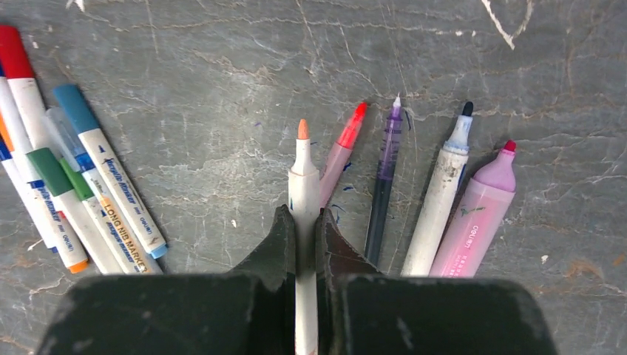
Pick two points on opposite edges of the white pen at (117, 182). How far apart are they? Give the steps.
Actual span ≈ 12.2 cm
Edges: (62, 85), (160, 257)
Apparent span = sqrt((160 - 62)^2 + (257 - 85)^2) = 198 px
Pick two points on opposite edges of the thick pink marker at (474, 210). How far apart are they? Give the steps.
Actual span ≈ 2.3 cm
Edges: (460, 203), (500, 222)
Apparent span = sqrt((500 - 460)^2 + (222 - 203)^2) = 44 px
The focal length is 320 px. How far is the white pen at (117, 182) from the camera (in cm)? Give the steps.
Depth = focal length * actual span / apparent span = 320 * 12.2 / 198 = 19.7 cm
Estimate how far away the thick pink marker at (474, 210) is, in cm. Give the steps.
Depth = focal length * actual span / apparent span = 320 * 2.3 / 44 = 16.7 cm
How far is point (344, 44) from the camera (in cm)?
17.1
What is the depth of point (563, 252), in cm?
18.4
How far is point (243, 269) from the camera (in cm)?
7.9
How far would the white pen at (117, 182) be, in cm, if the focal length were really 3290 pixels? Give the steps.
Depth = focal length * actual span / apparent span = 3290 * 12.2 / 198 = 202.7 cm
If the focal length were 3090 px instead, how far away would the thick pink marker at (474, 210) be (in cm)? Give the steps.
Depth = focal length * actual span / apparent span = 3090 * 2.3 / 44 = 161.5 cm
